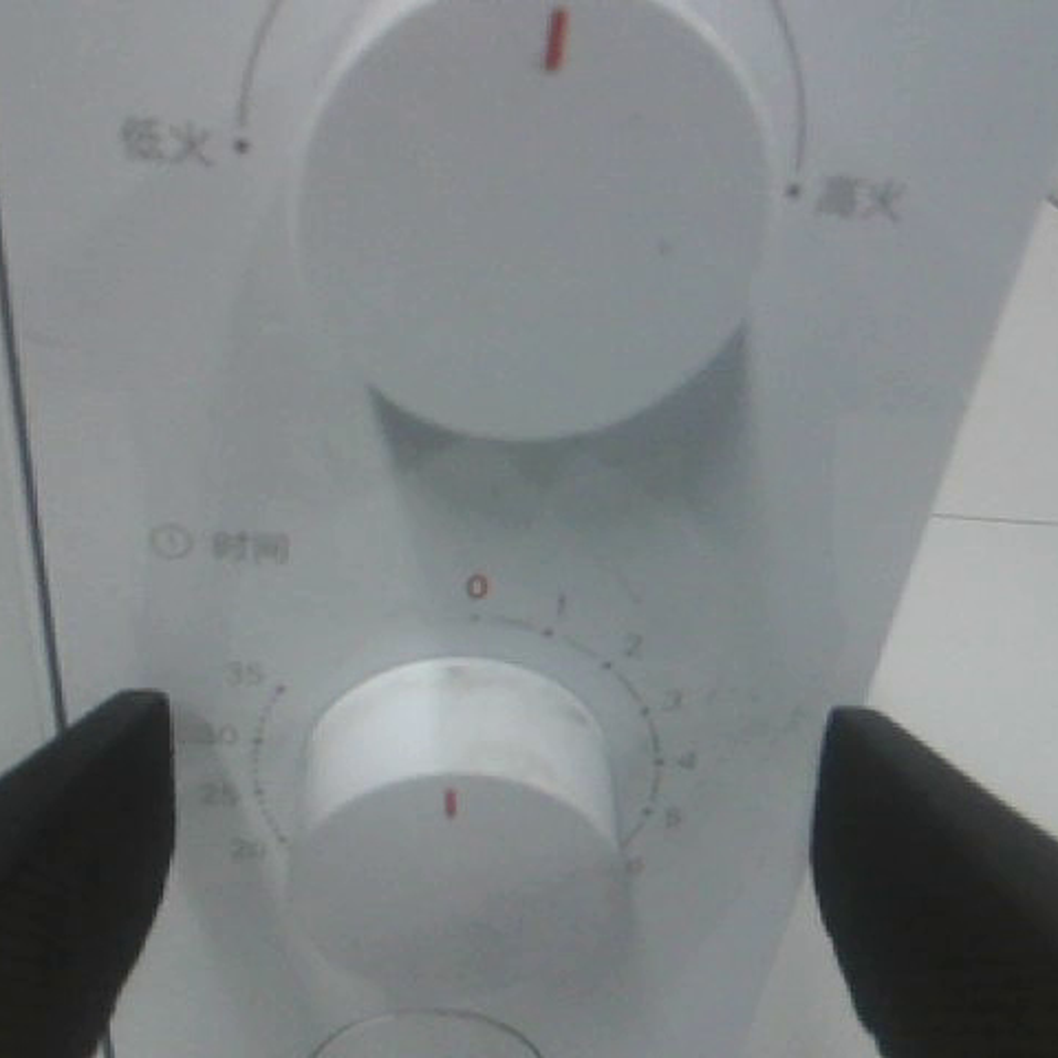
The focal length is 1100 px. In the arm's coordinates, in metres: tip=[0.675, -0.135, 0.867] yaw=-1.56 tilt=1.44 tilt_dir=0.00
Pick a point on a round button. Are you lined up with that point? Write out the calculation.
Round button: pixel (536, 181)
Going straight down, the gripper lands at: (509, 776)
Gap right in the picture ≈ -0.005 m (measured in the arm's xy plane; from this camera angle, the point appears right of the landing spot)
Gap up in the picture ≈ -0.009 m (measured in the arm's xy plane; from this camera angle, the point appears above the landing spot)
Picture right, in the arm's axes = (cos(yaw), sin(yaw)) = (cos(-1.56), sin(-1.56)) = (0.011, -1.000)
Picture up, in the arm's axes = (-sin(yaw), cos(yaw)) = (1.000, 0.011)
Move = gap right × picture right + gap up × picture up = -0.005 × (0.011, -1.000) + (-0.009) × (1.000, 0.011) = (-0.009, 0.005) m
Target = tip + move = (0.675, -0.135) + (-0.009, 0.005) = (0.666, -0.130) m
Distance to move = √((-0.009)² + 0.005²) = 0.010 m
Lined up (within 0.02 m)? 0.010 < 0.02, so yes
